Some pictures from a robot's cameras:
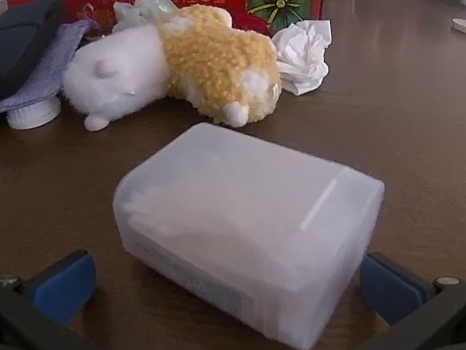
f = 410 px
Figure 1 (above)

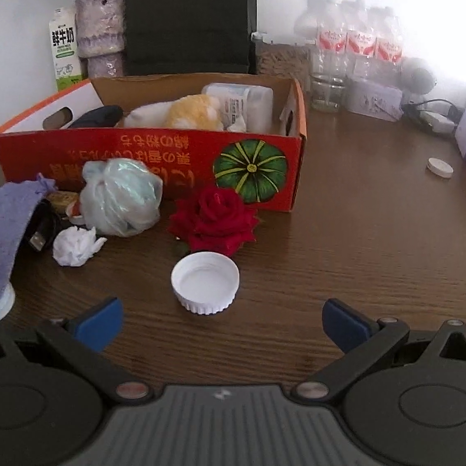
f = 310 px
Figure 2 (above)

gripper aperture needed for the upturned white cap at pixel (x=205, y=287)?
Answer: 1.6 inches
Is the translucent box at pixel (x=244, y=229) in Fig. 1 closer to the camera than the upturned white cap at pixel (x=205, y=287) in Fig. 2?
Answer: yes
